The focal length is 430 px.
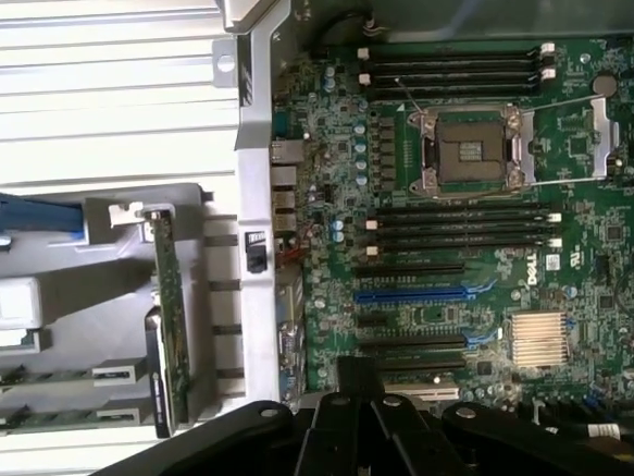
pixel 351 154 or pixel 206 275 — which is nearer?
pixel 351 154

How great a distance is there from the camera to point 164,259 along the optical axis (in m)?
0.311

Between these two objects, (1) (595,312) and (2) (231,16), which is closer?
(2) (231,16)

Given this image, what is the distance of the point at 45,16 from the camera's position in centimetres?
38.3

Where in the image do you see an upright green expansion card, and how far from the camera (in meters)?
[168, 302], 0.312 meters

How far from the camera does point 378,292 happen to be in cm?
35.6

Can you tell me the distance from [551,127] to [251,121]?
0.871 ft

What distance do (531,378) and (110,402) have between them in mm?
364

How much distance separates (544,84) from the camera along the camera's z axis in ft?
1.150

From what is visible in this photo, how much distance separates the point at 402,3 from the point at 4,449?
506 mm

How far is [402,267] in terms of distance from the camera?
354 millimetres

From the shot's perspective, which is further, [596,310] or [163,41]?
[163,41]

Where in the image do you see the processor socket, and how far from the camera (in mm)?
(464,148), 353 mm

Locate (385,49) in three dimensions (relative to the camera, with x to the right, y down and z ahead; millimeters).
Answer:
(56, -155, 351)

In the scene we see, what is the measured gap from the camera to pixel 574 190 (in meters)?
0.353

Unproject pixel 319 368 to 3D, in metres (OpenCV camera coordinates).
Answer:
(0.002, 0.111, 0.362)

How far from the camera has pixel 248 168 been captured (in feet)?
0.678

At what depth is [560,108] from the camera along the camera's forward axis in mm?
351

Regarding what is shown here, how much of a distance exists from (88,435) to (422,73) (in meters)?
0.434
